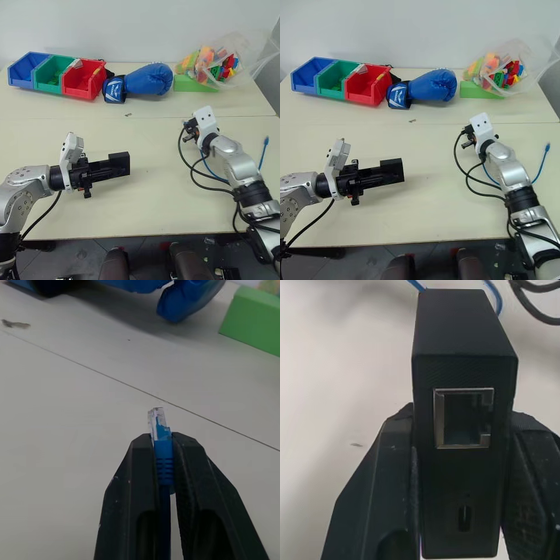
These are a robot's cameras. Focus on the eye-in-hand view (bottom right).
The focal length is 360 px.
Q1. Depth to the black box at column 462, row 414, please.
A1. Approximately 7.2 cm.

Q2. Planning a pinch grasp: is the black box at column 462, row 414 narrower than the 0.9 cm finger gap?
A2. No

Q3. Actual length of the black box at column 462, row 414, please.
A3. Approximately 7.1 cm.

